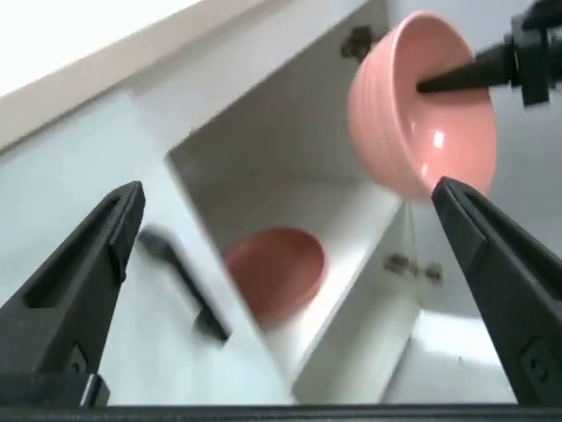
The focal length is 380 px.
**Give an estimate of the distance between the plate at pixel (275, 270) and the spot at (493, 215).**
17.5 inches

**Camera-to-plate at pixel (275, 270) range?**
21.4 inches

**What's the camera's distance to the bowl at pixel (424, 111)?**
15.1 inches

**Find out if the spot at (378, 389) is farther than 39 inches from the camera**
Nope

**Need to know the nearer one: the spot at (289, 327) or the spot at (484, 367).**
The spot at (289, 327)

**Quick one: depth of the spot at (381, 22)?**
19.5 inches

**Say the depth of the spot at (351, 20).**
20.0 inches

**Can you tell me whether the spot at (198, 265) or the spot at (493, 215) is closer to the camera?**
The spot at (493, 215)

